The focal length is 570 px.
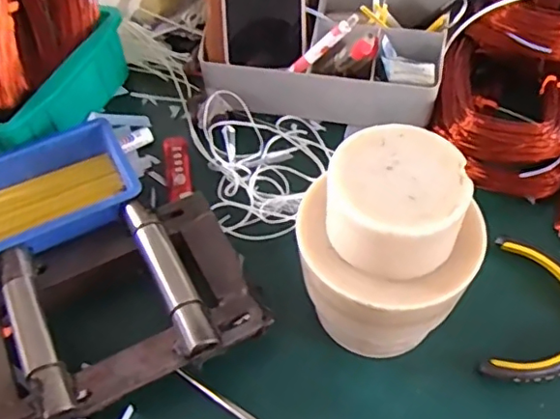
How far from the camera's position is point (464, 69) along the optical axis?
1.723 ft

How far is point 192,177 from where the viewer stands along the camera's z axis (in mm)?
514

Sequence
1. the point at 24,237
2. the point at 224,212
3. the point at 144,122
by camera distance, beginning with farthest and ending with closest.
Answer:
the point at 144,122
the point at 224,212
the point at 24,237

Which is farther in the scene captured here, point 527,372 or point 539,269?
point 539,269

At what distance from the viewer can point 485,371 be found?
1.260ft

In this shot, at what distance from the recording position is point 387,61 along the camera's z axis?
49.6 cm

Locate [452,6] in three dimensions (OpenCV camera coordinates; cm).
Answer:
(15.1, -17.9, 49.2)

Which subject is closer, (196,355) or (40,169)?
(196,355)

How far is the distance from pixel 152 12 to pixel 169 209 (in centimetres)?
26.6

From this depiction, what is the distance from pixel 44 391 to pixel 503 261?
33.9 cm

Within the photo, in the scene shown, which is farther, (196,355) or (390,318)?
(196,355)

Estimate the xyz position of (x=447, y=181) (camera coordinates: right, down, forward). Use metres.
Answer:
(0.091, -0.015, 0.304)

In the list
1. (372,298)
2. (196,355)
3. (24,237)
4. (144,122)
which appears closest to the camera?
(372,298)

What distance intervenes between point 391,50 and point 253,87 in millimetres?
136

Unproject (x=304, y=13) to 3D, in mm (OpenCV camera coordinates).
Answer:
(22, -180, 519)

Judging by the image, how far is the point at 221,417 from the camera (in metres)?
0.378

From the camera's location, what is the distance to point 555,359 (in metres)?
0.380

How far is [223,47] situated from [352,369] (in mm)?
315

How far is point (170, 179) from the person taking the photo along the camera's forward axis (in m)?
0.508

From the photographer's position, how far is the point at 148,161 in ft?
1.753

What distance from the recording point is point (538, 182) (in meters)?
0.482

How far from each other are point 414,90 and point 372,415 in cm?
28.0

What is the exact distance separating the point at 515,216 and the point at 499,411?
176 mm
